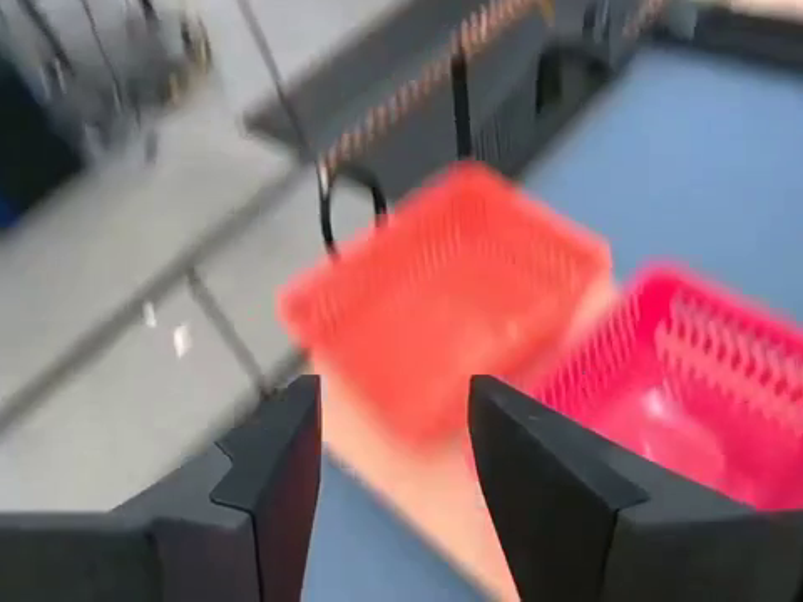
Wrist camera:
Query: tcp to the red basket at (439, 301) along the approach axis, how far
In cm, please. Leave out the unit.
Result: 24.0
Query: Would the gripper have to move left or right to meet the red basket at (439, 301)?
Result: right
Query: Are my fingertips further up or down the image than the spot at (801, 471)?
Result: up
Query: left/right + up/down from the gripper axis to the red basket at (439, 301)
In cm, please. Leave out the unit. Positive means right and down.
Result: [5.0, 6.4]
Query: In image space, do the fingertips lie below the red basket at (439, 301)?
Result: yes
